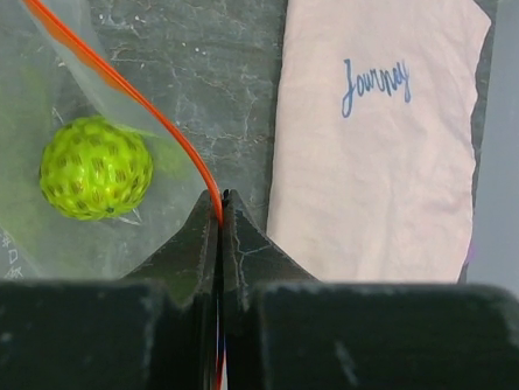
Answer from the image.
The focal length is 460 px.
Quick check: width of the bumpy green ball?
Around 7.4 centimetres

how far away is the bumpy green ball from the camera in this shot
Around 29.4 centimetres

